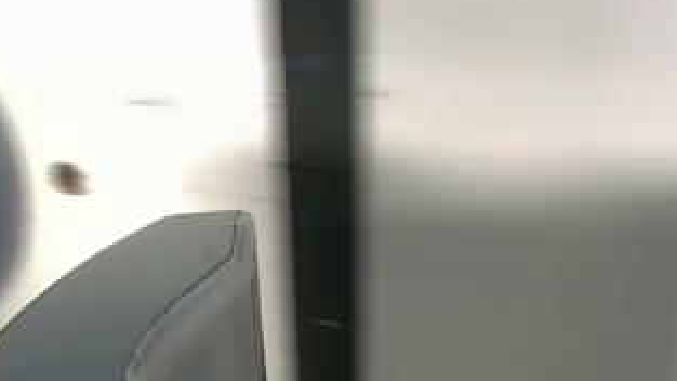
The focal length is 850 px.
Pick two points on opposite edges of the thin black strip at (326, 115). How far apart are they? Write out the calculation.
Real size ≈ 1.5 cm
Opposite edges: (284, 116), (353, 115)
Size in the image = √((353 − 284)² + (116 − 115)²) = 69 px
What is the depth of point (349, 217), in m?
0.199
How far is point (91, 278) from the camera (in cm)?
10.3
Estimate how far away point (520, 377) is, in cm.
21.4
